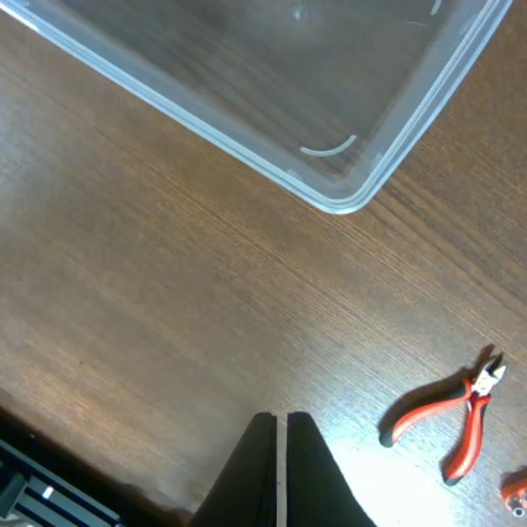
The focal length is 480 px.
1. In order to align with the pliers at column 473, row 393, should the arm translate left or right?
right
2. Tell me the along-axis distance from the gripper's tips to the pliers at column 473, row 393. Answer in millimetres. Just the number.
210
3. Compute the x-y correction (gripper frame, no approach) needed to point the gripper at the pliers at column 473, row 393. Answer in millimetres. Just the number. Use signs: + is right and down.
146, 164
